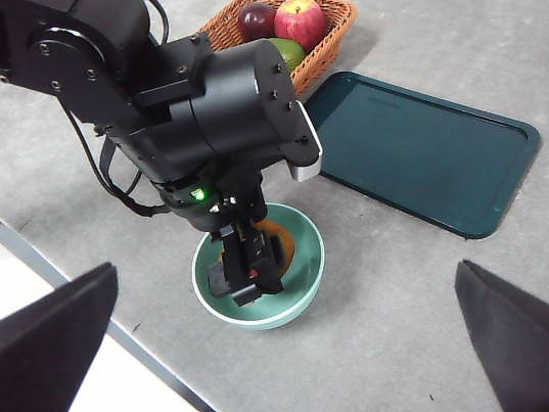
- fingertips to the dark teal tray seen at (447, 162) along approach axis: 365 millimetres
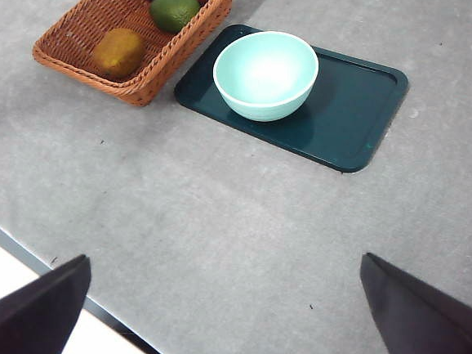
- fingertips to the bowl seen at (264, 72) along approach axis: 386 millimetres
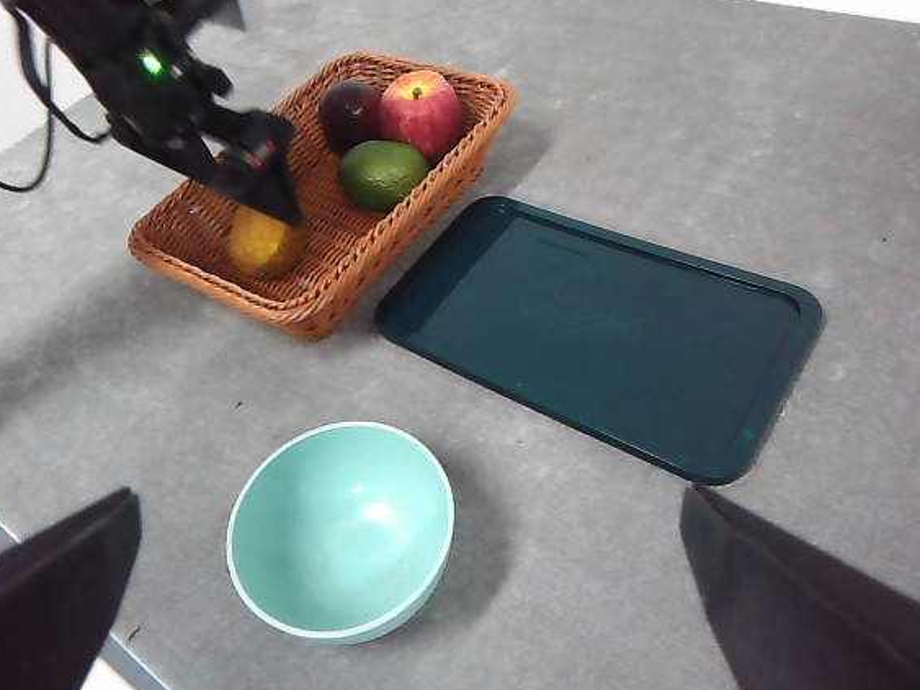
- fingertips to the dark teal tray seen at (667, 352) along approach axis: 333 millimetres
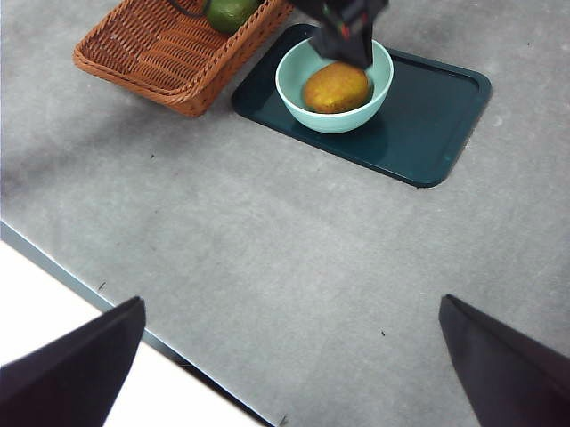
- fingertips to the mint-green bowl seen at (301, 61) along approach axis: 371 millimetres
